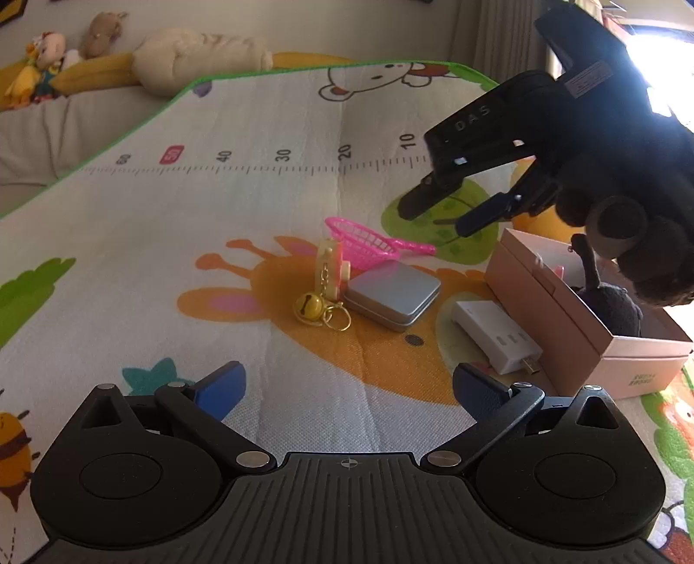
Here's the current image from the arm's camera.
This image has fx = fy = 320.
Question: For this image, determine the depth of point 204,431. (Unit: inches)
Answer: Roughly 2.7 in

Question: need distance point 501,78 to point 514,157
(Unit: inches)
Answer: Roughly 34.0 in

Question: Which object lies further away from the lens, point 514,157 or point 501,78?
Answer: Point 501,78

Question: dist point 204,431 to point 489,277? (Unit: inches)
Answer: Roughly 13.8 in

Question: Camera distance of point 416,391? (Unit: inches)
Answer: Roughly 7.7 in

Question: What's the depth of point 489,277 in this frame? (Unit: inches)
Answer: Roughly 13.8 in

